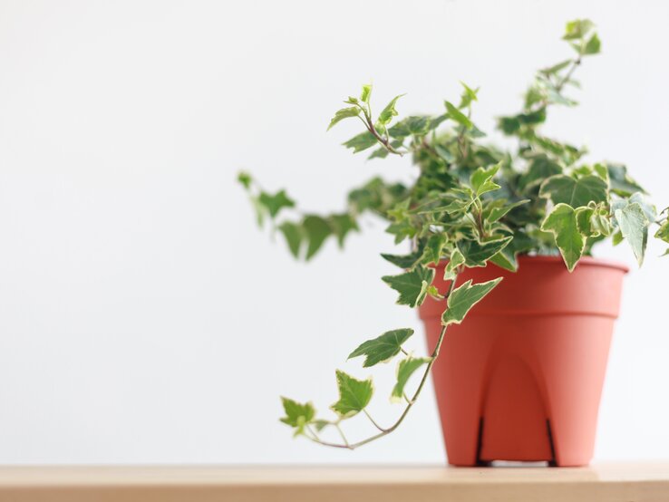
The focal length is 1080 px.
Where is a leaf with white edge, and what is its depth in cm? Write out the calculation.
Pixel: (575, 189)
Opposite edges: (539, 189), (607, 191)
Apparent size = sqrt((607 - 539)^2 + (191 - 189)^2) = 68 px
Physical size ≈ 4.0 cm
Distance = focal length * physical size / apparent size = 1080 * 4.0 / 68 = 63.5 cm
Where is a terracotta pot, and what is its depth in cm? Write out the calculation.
Pixel: (527, 362)
Opposite edges: (472, 465), (583, 258)
Apparent size = sqrt((583 - 472)^2 + (465 - 258)^2) = 235 px
Physical size ≈ 14.4 cm
Distance = focal length * physical size / apparent size = 1080 * 14.4 / 235 = 66.2 cm
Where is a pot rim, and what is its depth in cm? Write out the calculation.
Pixel: (580, 261)
Opposite edges: (518, 256), (628, 266)
Apparent size = sqrt((628 - 518)^2 + (266 - 256)^2) = 110 px
Physical size ≈ 6.8 cm
Distance = focal length * physical size / apparent size = 1080 * 6.8 / 110 = 66.8 cm
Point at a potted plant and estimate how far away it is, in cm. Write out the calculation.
Pixel: (485, 274)
Opposite edges: (485, 462), (568, 24)
Apparent size = sqrt((568 - 485)^2 + (462 - 24)^2) = 446 px
Physical size ≈ 27.4 cm
Distance = focal length * physical size / apparent size = 1080 * 27.4 / 446 = 66.3 cm
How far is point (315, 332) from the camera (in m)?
0.856
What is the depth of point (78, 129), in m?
0.821
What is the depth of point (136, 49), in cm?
84.1
